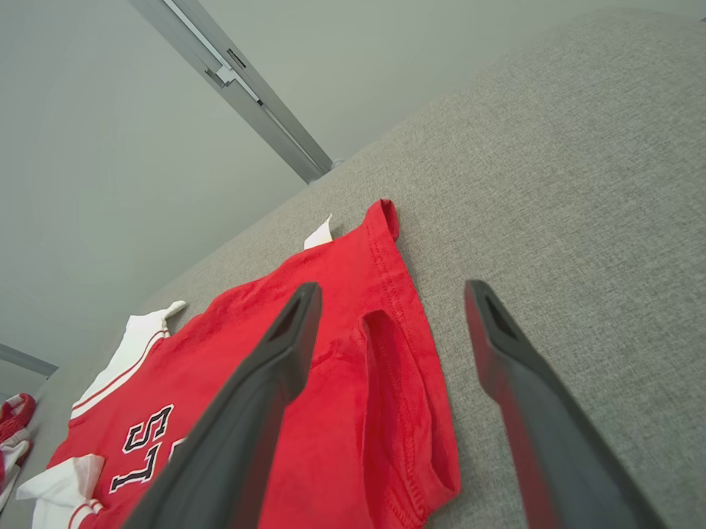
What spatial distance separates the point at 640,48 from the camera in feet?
0.806

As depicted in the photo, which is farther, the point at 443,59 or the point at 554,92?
the point at 443,59

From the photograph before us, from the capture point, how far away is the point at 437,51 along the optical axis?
590 mm

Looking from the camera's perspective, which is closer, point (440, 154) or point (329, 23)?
point (440, 154)

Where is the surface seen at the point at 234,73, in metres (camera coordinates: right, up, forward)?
(-0.190, 0.311, 0.597)

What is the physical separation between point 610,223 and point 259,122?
0.604 metres

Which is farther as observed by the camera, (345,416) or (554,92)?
(554,92)

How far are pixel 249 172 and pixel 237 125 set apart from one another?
9.0cm

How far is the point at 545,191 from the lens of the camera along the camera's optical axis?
213mm

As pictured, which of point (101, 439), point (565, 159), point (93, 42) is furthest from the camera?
point (93, 42)

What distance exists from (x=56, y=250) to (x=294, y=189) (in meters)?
0.506

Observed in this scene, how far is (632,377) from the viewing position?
13.9cm

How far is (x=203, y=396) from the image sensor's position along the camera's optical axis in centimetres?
27.9

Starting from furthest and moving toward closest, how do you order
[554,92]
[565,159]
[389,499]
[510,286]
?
1. [554,92]
2. [565,159]
3. [510,286]
4. [389,499]

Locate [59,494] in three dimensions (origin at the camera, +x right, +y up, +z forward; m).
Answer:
(-0.231, -0.182, 0.292)

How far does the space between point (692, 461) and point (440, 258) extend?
0.150 m

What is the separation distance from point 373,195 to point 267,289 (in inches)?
4.79

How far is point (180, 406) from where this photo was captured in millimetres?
289

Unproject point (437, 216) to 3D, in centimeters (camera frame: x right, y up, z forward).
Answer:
(6.1, 3.4, 25.4)

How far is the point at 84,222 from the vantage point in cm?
74.0

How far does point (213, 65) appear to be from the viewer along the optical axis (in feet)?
1.926

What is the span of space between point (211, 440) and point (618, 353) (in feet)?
0.527

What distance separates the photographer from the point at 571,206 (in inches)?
7.78
